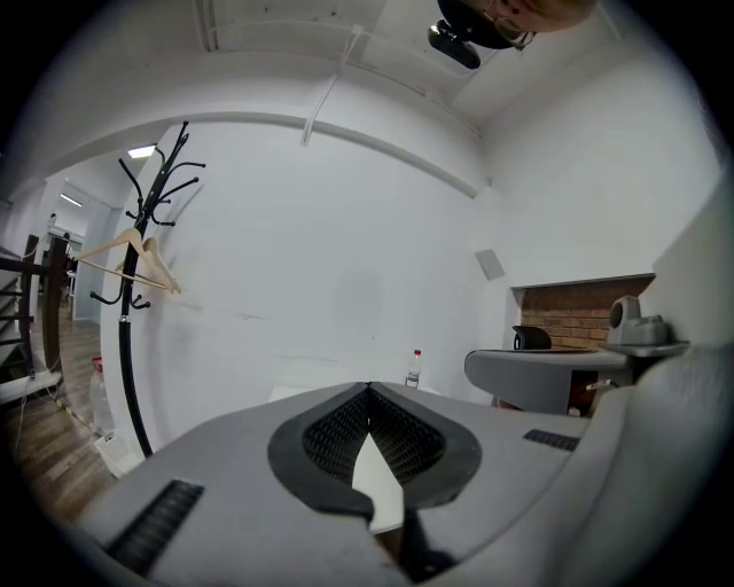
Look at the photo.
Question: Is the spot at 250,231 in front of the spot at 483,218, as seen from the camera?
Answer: yes

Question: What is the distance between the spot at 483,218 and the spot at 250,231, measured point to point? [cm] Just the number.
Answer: 151.9

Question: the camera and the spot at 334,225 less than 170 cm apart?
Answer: yes

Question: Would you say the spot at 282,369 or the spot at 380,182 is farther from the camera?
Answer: spot at 380,182

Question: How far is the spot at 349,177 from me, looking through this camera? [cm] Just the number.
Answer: 86.0

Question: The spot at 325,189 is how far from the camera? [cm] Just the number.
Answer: 81.3

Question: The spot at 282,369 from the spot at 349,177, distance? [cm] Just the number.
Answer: 104.7

